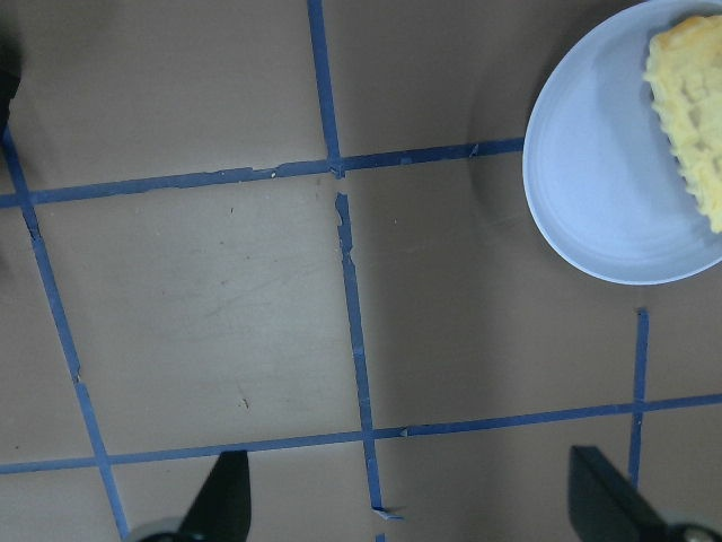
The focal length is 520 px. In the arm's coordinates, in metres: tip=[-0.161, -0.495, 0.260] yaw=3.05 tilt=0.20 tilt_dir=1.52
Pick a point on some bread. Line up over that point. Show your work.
Bread: at (690, 113)
Going straight down, the gripper lands at: (376, 244)
Gap right in the image ≈ 0.211 m
Gap up in the image ≈ 0.099 m
Image right, in the arm's axes = (cos(yaw), sin(yaw)) = (cos(3.05), sin(3.05)) = (-0.996, 0.091)
Image up, in the arm's axes = (-sin(yaw), cos(yaw)) = (-0.091, -0.996)
Move = gap right * image right + gap up * image up = 0.211 * (-0.996, 0.091) + 0.099 * (-0.091, -0.996) = (-0.219, -0.079) m
New position = tip + move = (-0.161, -0.495) + (-0.219, -0.079) = (-0.380, -0.574) m
Length of the move = sqrt((-0.219)^2 + (-0.079)^2) = 0.233 m
Lined up already (within 0.02 m)? 0.233 >= 0.02, so no
